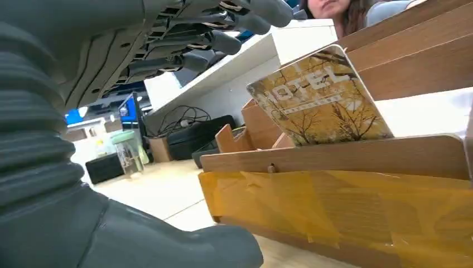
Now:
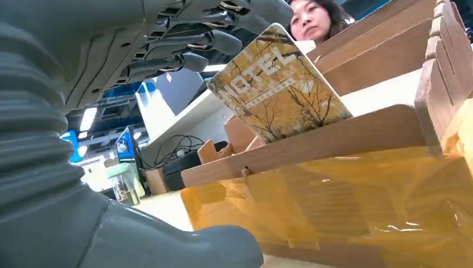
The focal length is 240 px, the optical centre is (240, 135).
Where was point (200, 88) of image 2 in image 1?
[208, 64]
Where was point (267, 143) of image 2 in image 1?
[297, 145]
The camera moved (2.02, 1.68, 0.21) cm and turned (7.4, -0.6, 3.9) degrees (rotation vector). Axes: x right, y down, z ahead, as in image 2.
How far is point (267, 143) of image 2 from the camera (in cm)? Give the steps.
Same point in image 1: (297, 145)
Lens distortion: small
Corrected for the turn = (297, 145) rotated by (-7.4, 0.6, -3.9) degrees = (302, 172)
Disparity in x = 302 - 267 = 35 px
Pixels from centre = 302 - 240 = 62 px
Depth = (focal length * move right - pixels from centre * move ahead) / disparity = (240 * 2.02 - 62 * 0.21) / 35 = (484.8 - 13.02) / 35 = 471.78 / 35 = 13.5 cm
